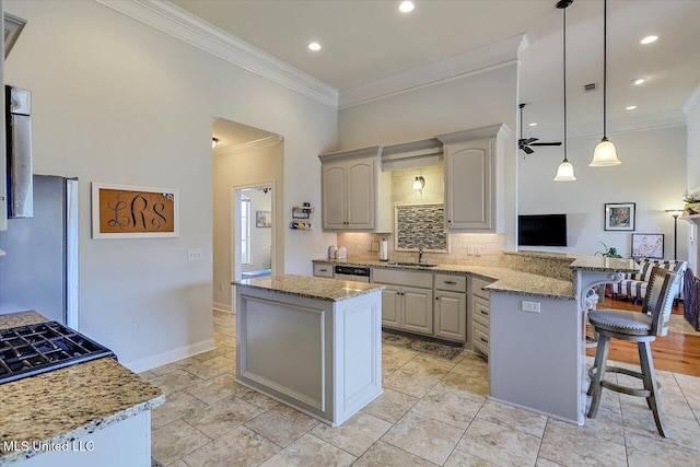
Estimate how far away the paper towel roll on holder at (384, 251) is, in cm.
494.9
